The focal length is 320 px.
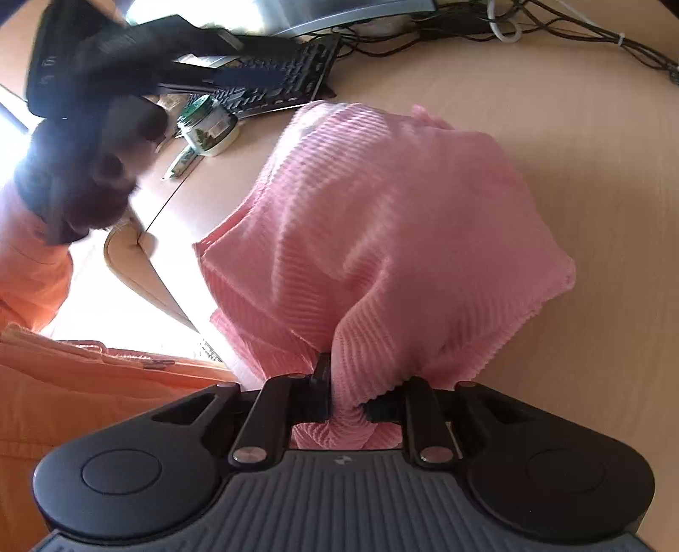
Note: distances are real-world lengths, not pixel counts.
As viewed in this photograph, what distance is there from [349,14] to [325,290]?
323 millimetres

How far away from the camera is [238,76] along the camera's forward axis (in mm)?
197

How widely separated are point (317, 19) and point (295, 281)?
0.35m

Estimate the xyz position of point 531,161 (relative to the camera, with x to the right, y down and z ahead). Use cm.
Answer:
(13.3, -9.0, 18.7)

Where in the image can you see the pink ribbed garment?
(382, 221)

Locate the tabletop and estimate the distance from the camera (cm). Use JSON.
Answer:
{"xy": [594, 127], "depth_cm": 17.1}

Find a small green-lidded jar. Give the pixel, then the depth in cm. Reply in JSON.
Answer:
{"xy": [208, 127], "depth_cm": 38.2}

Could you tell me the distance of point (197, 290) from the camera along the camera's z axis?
0.922 feet

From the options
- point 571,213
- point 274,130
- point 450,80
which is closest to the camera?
point 571,213

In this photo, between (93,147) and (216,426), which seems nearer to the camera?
(216,426)

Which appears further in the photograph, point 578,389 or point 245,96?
point 245,96

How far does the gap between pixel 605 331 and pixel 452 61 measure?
334 mm

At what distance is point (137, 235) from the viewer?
0.42 meters

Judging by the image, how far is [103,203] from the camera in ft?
0.53

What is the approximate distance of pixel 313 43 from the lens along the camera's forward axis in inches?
14.00

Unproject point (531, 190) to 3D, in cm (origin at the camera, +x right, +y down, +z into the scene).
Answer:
(12.4, -6.4, 17.8)

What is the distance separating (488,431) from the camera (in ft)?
0.20

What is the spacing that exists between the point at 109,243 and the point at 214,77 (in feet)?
1.12

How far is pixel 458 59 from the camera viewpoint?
0.938 feet

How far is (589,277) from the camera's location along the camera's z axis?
0.14 meters
